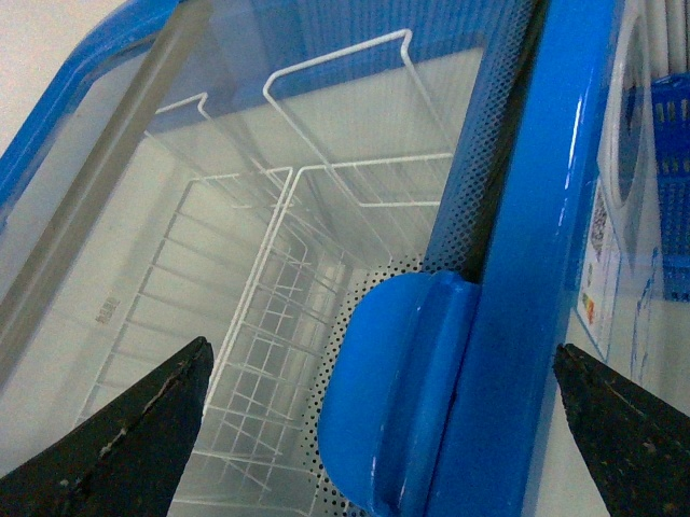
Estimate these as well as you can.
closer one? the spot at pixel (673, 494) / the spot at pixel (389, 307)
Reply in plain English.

The nearer to the camera, of the spot at pixel (673, 494) and the spot at pixel (389, 307), is the spot at pixel (673, 494).

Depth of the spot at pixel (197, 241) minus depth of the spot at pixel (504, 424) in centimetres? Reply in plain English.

From the viewpoint, the spot at pixel (197, 241) is farther than the spot at pixel (504, 424) by approximately 43.2 cm.

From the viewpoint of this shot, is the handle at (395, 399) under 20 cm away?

Yes

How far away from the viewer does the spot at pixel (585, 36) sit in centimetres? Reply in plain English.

The camera is separated from the spot at pixel (585, 36) by 16.3 cm.

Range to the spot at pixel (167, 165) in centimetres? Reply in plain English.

Measured from the camera, the spot at pixel (167, 165) is 50.8 cm away.

